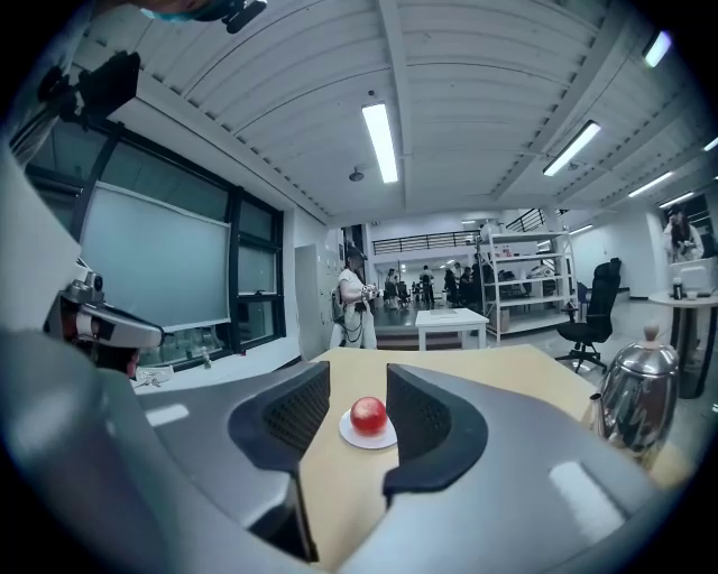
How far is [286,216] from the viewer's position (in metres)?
2.664

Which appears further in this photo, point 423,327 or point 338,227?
point 338,227

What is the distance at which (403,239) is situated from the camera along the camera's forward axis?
495.9 centimetres

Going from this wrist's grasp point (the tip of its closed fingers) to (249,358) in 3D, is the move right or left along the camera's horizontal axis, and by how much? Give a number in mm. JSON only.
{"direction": "left", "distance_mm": 1276}

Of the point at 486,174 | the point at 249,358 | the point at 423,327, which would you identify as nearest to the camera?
the point at 423,327

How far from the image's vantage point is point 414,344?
2.705m

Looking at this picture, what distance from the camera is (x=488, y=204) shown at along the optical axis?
9.145 feet

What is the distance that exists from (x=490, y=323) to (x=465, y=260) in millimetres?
2461

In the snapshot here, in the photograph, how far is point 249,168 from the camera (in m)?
1.632

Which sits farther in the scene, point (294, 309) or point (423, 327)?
point (294, 309)

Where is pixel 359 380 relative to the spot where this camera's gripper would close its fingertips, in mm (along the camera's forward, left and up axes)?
(422, -7, -292)

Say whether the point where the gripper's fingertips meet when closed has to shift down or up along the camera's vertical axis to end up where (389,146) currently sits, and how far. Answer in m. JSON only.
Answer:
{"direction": "up", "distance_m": 1.414}

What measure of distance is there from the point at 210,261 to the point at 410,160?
270.5 centimetres

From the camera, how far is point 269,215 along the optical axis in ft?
8.607

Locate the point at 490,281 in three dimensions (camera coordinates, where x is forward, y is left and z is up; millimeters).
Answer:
(2744, -2506, -30)

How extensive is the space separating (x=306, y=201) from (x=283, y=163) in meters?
0.964

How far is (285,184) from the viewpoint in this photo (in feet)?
7.432

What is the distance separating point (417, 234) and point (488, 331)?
10.893 ft

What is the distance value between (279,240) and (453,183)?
3219mm

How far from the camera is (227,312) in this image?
5.644ft

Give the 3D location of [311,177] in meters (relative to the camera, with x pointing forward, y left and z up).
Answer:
(2.310, 0.743, 1.585)

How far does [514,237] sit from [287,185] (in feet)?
12.938

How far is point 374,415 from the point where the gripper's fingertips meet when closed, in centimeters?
25.2

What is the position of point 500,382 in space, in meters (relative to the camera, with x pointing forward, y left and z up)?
(0.370, -0.424, -0.308)

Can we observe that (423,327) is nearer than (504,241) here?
Yes

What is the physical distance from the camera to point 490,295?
279.5 centimetres

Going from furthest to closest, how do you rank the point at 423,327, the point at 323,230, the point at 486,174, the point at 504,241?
the point at 323,230 → the point at 504,241 → the point at 486,174 → the point at 423,327
